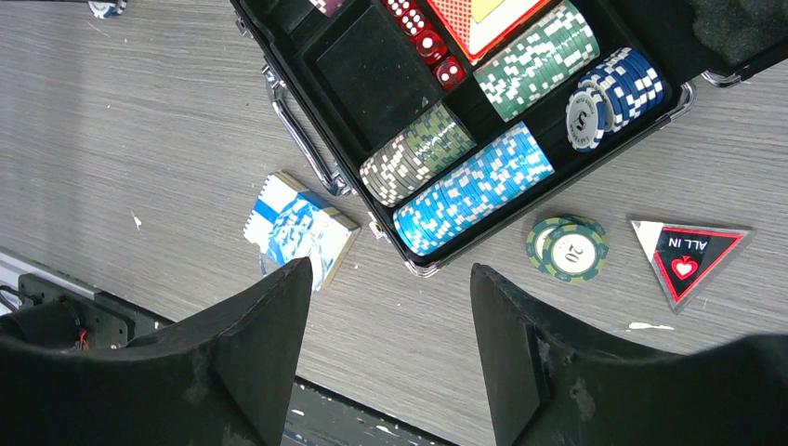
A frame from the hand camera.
Can you tell me the distance from the gripper's fingers to the red die at (430, 45) (millimeters)? Roughly is fine. Leave out the unit.
Answer: 192
What is the separation between the fingertips and the red triangular plaque (millimeters)? Roughly is fine. Leave out the unit.
Answer: 224
Along the line the hand is pointing, how far ahead of the fingertips does the red dice at (414, 23) lie (millimeters)? Roughly is fine. Leave out the unit.
Answer: 202
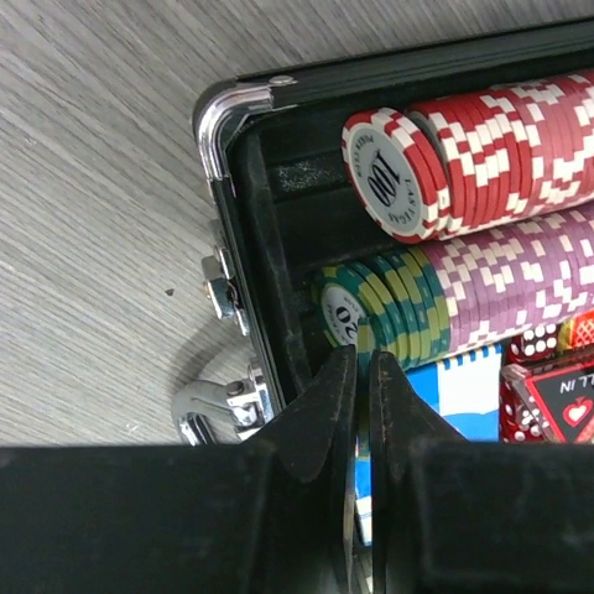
Can you tell me the distance from the gripper's fingers to the green chip at (378, 262) (millimeters)? Roughly is fine. Leave out the unit.
Answer: 32
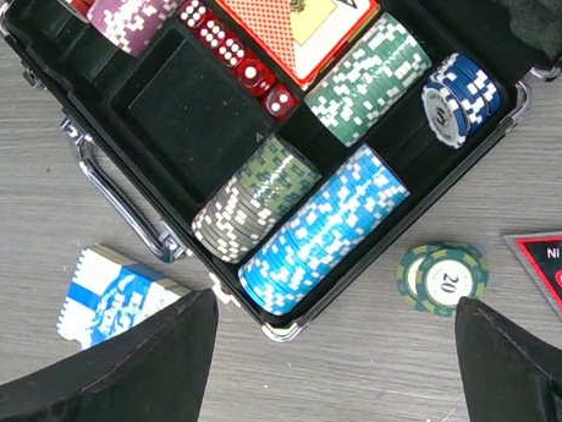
Can you tell me the distance from the gripper's fingers to the red die at (280, 100) (millimeters)? Roughly is fine. Leave out the unit.
Answer: 205
